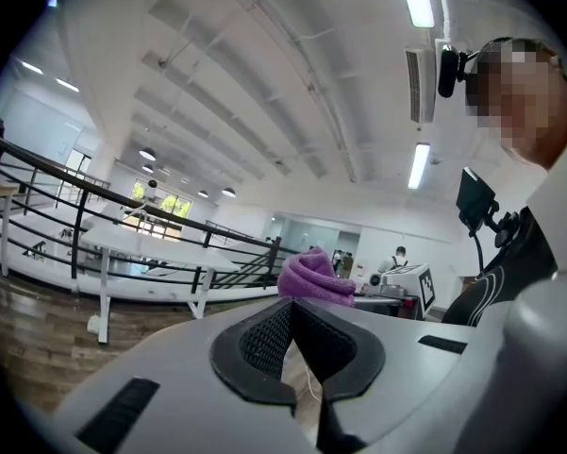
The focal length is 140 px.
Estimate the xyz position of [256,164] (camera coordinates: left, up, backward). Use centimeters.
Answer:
(121.7, 274.1, -595.3)

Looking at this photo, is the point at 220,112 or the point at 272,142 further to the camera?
the point at 272,142

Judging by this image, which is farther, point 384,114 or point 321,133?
point 321,133

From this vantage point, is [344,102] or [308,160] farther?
[308,160]

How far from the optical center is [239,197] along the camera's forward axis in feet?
26.563

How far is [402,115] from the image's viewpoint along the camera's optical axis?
1550mm

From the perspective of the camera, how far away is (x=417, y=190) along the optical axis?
2934 millimetres

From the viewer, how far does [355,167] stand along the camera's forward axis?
3411mm

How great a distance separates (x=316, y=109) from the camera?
245.6 cm

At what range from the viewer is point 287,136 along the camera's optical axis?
338.5 cm

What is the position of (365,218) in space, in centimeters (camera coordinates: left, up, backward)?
(-234.4, 24.7, -372.1)

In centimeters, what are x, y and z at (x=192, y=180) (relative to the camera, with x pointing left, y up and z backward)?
(518.8, 263.6, -724.8)

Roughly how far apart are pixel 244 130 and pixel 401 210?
5182mm

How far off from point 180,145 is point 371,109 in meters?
6.861

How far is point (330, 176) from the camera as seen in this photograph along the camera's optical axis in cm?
477.6

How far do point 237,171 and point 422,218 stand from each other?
7.468m

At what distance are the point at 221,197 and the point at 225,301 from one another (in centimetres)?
820.5

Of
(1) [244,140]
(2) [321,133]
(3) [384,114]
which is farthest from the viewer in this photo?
(1) [244,140]

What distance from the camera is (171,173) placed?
6.280 metres

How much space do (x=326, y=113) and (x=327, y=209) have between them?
2921mm

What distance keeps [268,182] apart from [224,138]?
9.470 feet

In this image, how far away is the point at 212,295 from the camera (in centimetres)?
208.1

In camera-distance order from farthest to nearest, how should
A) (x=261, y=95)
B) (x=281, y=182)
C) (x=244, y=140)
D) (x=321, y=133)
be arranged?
(x=281, y=182)
(x=244, y=140)
(x=321, y=133)
(x=261, y=95)
